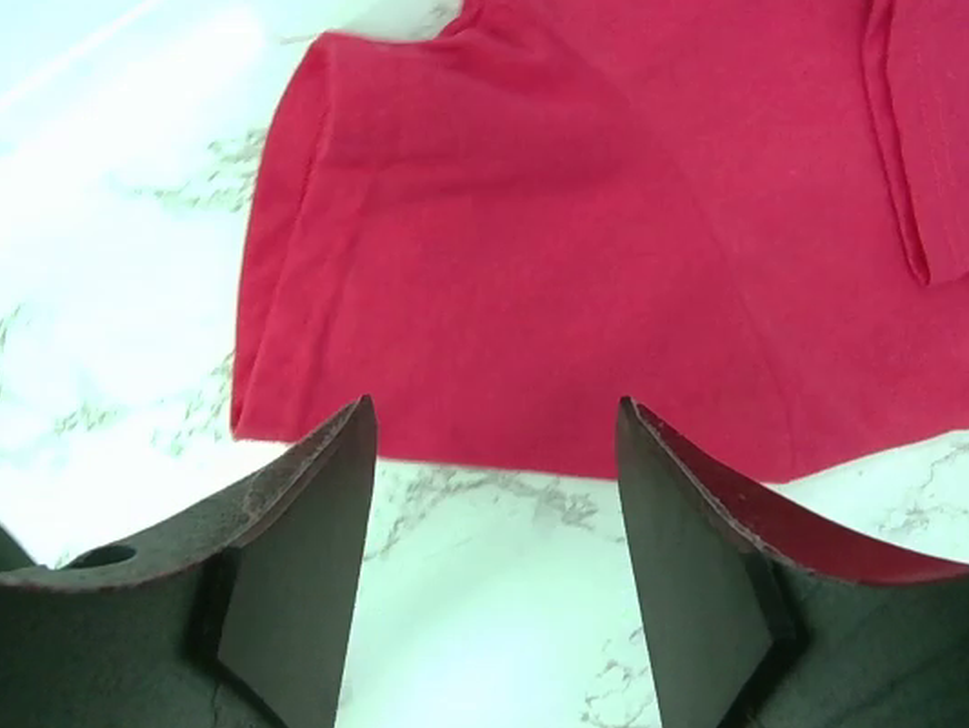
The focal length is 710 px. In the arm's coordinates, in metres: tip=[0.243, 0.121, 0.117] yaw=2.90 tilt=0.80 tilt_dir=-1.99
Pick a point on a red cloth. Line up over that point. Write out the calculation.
Red cloth: at (733, 159)
Where the gripper would land: (444, 361)
Gap right in the picture ≈ 0.106 m
Gap up in the picture ≈ 0.070 m
Picture right, in the arm's axes = (cos(yaw), sin(yaw)) = (cos(2.90), sin(2.90)) = (-0.971, 0.239)
Picture up, in the arm's axes = (-sin(yaw), cos(yaw)) = (-0.239, -0.971)
Move = gap right × picture right + gap up × picture up = 0.106 × (-0.971, 0.239) + 0.070 × (-0.239, -0.971) = (-0.120, -0.043) m
Target = tip + move = (0.243, 0.121) + (-0.120, -0.043) = (0.123, 0.078) m
Distance to move = √((-0.120)² + (-0.043)²) = 0.127 m
Lined up before the move (within 0.02 m)? 0.127 ≥ 0.02, so no
